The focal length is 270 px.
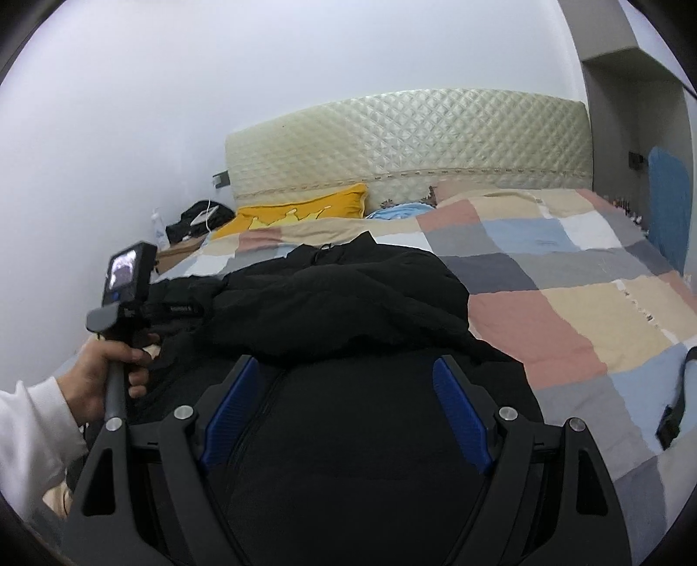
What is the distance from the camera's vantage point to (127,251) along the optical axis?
263mm

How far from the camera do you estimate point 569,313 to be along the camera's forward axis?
0.355m

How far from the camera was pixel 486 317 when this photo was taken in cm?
40.2

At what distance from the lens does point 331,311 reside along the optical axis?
325 mm

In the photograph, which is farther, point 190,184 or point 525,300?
point 190,184

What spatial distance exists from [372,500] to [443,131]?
3.715 ft

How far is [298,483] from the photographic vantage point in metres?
0.172

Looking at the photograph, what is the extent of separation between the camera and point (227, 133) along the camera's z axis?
1.198m

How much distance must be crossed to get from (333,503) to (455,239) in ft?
2.171

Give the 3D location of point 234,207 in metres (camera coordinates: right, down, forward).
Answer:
(-0.670, -0.475, 1.465)

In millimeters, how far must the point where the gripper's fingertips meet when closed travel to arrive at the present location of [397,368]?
184

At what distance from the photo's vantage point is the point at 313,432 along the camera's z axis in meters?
0.222

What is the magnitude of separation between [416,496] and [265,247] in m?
0.834

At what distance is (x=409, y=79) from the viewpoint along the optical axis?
0.868m

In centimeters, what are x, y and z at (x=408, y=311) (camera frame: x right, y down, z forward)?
(7.8, 3.1, 33.0)

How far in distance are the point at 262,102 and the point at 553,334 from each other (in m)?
1.450

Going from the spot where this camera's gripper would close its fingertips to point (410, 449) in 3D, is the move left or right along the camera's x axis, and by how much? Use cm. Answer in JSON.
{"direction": "right", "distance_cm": 5.4}

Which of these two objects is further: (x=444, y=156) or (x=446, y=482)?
(x=444, y=156)

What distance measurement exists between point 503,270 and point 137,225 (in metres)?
1.638

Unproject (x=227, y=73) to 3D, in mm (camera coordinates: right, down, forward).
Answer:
(-642, -1161, 1002)

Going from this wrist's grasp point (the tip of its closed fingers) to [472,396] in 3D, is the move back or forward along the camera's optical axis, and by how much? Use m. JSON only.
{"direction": "back", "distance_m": 0.047}

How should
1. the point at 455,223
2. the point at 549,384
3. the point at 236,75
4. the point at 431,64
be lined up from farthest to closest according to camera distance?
the point at 236,75 → the point at 431,64 → the point at 455,223 → the point at 549,384

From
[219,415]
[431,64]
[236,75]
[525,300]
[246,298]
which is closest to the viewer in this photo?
[219,415]

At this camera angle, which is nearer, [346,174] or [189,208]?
[346,174]

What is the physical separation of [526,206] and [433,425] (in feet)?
2.475

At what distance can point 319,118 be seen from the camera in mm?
992

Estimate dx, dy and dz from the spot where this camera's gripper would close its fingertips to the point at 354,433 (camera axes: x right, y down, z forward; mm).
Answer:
(7, 97, 89)
